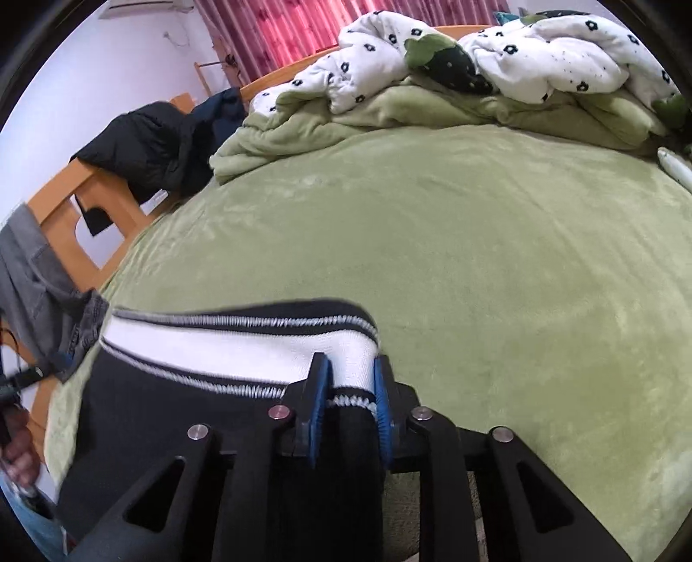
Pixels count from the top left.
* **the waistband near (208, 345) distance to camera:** 0.143 m
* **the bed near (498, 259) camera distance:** 0.186 m
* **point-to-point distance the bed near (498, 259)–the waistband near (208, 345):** 0.214 m
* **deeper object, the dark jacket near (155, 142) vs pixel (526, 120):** the dark jacket near (155, 142)
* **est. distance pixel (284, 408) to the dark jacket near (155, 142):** 0.912 m
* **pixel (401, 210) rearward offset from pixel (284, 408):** 0.188 m
